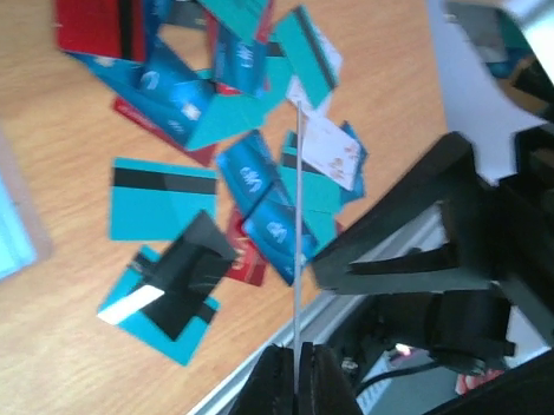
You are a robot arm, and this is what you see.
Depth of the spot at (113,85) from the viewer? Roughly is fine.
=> 0.29 m
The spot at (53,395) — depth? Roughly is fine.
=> 0.27 m
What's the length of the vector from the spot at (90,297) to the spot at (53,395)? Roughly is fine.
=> 0.06 m
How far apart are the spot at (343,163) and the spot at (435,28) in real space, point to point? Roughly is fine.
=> 0.30 m
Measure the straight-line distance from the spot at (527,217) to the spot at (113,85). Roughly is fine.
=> 0.25 m
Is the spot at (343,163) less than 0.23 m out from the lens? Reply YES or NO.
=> NO
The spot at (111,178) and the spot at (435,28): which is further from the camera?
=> the spot at (435,28)
